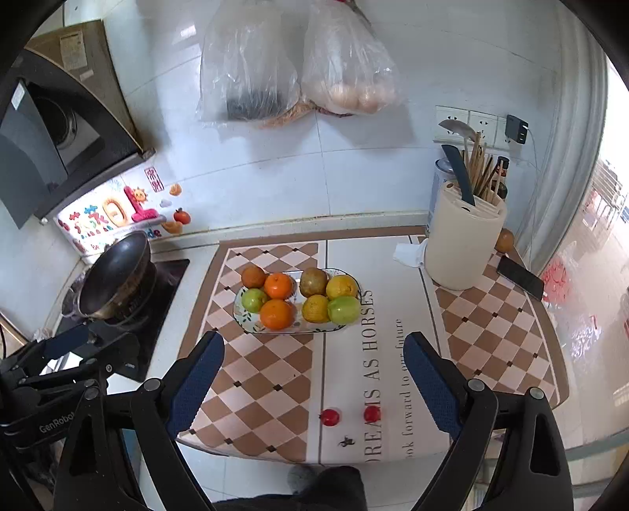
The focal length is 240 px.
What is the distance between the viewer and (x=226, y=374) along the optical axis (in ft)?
1.44

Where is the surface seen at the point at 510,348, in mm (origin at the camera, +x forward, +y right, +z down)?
(363, 416, 171)

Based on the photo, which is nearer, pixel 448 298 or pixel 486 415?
pixel 486 415

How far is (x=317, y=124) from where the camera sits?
0.46 m

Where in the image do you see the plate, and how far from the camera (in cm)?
(240,315), 50.9 cm

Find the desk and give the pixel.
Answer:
(354, 354)

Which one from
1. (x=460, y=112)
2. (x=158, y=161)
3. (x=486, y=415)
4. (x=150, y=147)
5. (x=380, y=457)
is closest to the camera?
(x=486, y=415)

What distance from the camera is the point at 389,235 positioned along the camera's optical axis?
0.63 metres

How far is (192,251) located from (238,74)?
57.6cm

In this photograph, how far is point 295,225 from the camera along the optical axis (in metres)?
0.67

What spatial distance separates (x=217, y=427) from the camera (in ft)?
1.19

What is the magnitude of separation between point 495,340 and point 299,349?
415 mm

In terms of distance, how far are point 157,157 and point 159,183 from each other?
0.09 m

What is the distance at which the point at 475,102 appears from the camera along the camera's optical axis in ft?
1.18

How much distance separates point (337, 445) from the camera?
1.061 feet

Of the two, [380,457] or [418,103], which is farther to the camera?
[418,103]

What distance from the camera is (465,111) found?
1.256 ft

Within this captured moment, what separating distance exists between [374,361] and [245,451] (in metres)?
0.29

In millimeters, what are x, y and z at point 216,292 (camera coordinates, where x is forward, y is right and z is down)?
(588, -247, 66)
